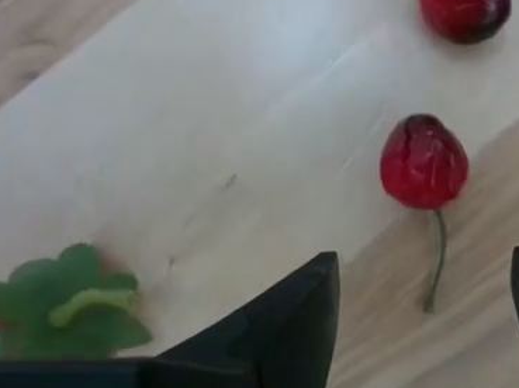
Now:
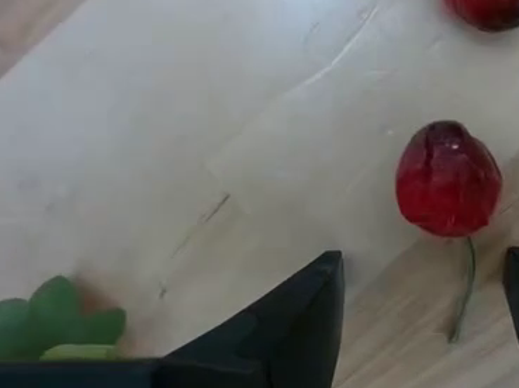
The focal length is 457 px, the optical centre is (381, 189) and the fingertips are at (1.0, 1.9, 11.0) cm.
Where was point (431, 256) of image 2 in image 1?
[407, 233]
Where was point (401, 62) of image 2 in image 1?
[387, 68]
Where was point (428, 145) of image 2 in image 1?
[407, 131]
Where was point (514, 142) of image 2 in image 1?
[479, 137]
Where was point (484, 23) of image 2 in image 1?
[456, 36]
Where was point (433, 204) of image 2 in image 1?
[411, 180]
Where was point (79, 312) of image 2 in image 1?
[99, 272]
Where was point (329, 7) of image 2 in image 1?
[328, 23]
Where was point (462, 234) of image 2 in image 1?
[434, 206]
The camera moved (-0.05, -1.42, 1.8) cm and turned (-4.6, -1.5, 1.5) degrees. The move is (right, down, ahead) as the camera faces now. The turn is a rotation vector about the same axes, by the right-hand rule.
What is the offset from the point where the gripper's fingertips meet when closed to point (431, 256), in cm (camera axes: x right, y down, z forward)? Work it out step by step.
Match in image 1: (407, 233)
Lens distortion: small
Corrected for the turn = (407, 233) rotated by (4.6, 1.5, -1.5) degrees = (420, 195)
Disparity in y = 195 - 256 = -61 px
Pixels from centre = 195 - 189 = 6 px
Depth = (focal length × move down - pixels from centre × move ahead) / disparity = (457 × (-1.42) - 6 × 1.8) / (-61) = (-648.94 - 10.8) / (-61) = -659.74 / (-61) = 10.8 cm
Right of the camera = (x - centre x) × depth / focal length = (431 - 381) × 10.8 / 457 = 1.2 cm
Down from the camera = (y - centre y) × depth / focal length = (256 - 189) × 10.8 / 457 = 1.6 cm
From the fingertips = (right, down, depth) - fingertips = (1.2, 1.6, 10.8) - (1.0, 1.9, 11.0) = (0.2, -0.3, -0.2) cm
Between the fingers? yes
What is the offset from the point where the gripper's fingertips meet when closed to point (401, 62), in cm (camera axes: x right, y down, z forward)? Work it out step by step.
Match in image 1: (387, 68)
Lens distortion: small
Corrected for the turn = (387, 68) rotated by (4.6, 1.5, -1.5) degrees = (396, 27)
Disparity in y = 27 - 62 = -35 px
Pixels from centre = 27 - 189 = -162 px
Depth = (focal length × move down - pixels from centre × move ahead) / disparity = (457 × (-1.42) - (-162) × 1.8) / (-35) = (-648.94 - (-291.6)) / (-35) = -357.34 / (-35) = 10.2 cm
Right of the camera = (x - centre x) × depth / focal length = (401 - 381) × 10.2 / 457 = 0.4 cm
Down from the camera = (y - centre y) × depth / focal length = (62 - 189) × 10.2 / 457 = -2.8 cm
From the fingertips = (right, down, depth) - fingertips = (0.4, -2.8, 10.2) - (1.0, 1.9, 11.0) = (-0.6, -4.7, -0.8) cm
Between the fingers? no
